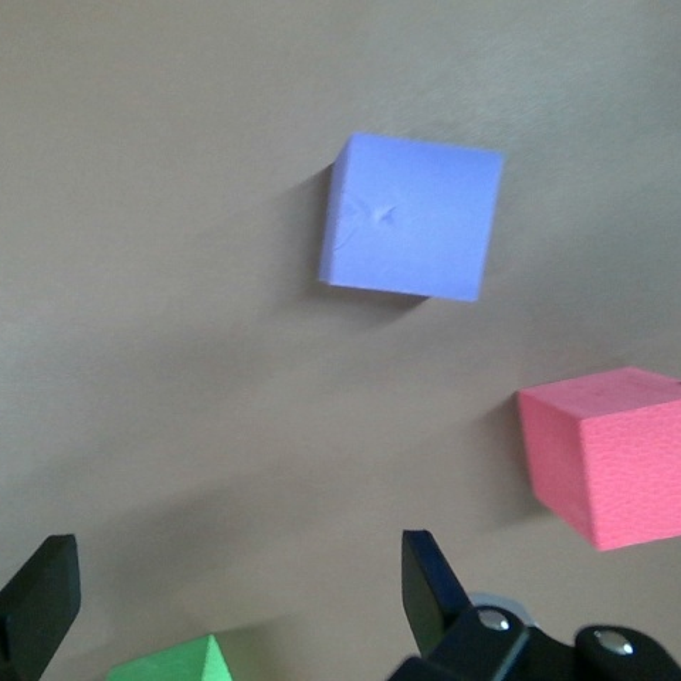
If the green block at (196, 660) were pushed directly toward the centre of the photo, which way would it move in the image, right or left?
Right.
Is it untrue that the green block at (196, 660) is not right of the pink block at (624, 443)?
No.
Treating the picture as a map oriented with north at the top, which is further south: the pink block at (624, 443) or the green block at (196, 660)?
The green block.
Which side of the photo, top or bottom, should a crop start from so that the green block at (196, 660) disappears before the pink block at (624, 443)?
Bottom.
